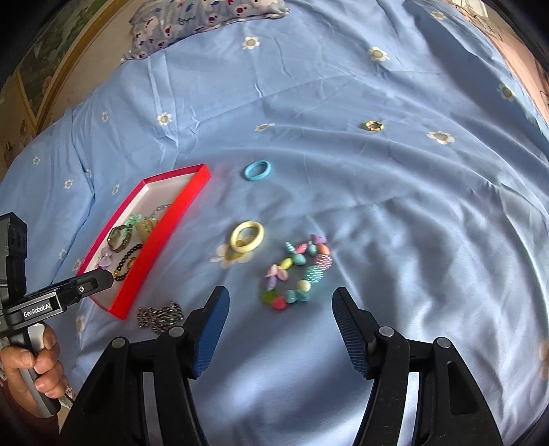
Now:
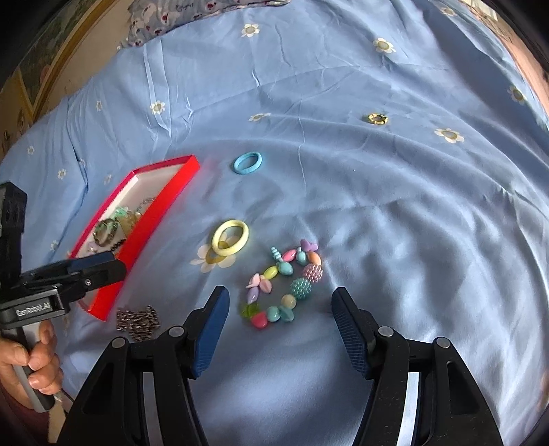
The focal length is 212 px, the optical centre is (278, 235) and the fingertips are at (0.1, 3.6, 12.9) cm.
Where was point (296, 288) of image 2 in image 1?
[309, 274]
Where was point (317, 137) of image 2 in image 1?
[320, 145]
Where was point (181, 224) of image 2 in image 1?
[198, 227]
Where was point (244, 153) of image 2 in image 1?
[253, 161]
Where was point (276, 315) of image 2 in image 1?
[293, 297]
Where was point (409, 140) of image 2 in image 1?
[403, 144]
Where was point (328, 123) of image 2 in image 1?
[329, 132]
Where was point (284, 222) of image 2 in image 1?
[295, 221]
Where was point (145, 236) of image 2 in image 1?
[163, 239]
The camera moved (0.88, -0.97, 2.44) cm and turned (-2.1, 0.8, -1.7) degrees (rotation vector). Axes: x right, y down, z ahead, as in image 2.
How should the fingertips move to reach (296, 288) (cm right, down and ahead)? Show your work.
Same point in image 1: (309, 274)
Lens distortion: small
With the camera's turn undone = (309, 274) rotated by (2.1, -0.8, 1.7) degrees = (305, 267)
Parallax in y = 267 - 288 = -21 px
Pixels from centre = 267 - 235 = 32 px
Depth = (focal length * move down - pixels from centre * move ahead) / parallax = (212 * (-0.97) - 32 * 2.44) / (-21) = (-205.64 - 78.08) / (-21) = -283.72 / (-21) = 13.5 cm
Right of the camera = (x - centre x) * depth / focal length = (296 - 278) * 13.5 / 212 = 1.1 cm
Down from the camera = (y - centre y) * depth / focal length = (288 - 235) * 13.5 / 212 = 3.4 cm
From the fingertips = (right, down, depth) - fingertips = (1.1, 3.4, 13.5) - (0.1, 3.6, 12.9) = (1.0, -0.2, 0.6) cm
Is that point where the fingertips would close? maybe
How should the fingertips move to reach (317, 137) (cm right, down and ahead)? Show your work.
Same point in image 1: (320, 145)
Lens distortion: small
With the camera's turn undone = (320, 145) rotated by (2.1, -0.8, 1.7) degrees = (320, 137)
Parallax in x = 320 - 317 = 3 px, too small to triangulate
Depth by eye ≈ 24.4 cm
Right of the camera ≈ 5.0 cm
Down from the camera ≈ -12.5 cm
From the fingertips = (right, down, depth) - fingertips = (5.0, -12.5, 24.4) - (0.1, 3.6, 12.9) = (4.9, -16.1, 11.5) cm
Is that point where the fingertips would close? no
